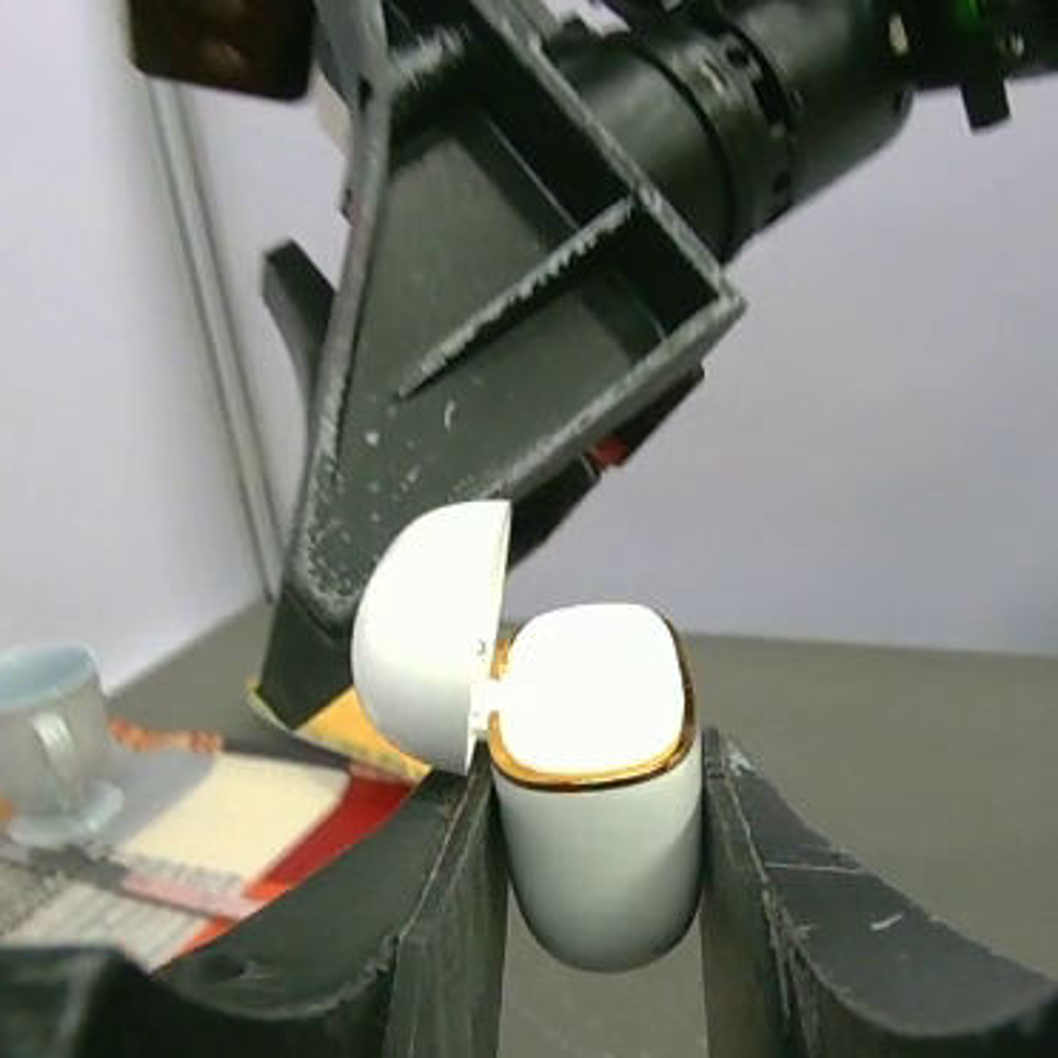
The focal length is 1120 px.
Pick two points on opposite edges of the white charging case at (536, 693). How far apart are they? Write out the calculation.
Actual span ≈ 5.7 cm
Opposite edges: (408, 526), (695, 902)
Span in pixels = sqrt((695 - 408)^2 + (902 - 526)^2) = 473 px
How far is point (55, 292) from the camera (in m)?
0.798
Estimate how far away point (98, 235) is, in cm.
83.0
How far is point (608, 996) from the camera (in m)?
0.478
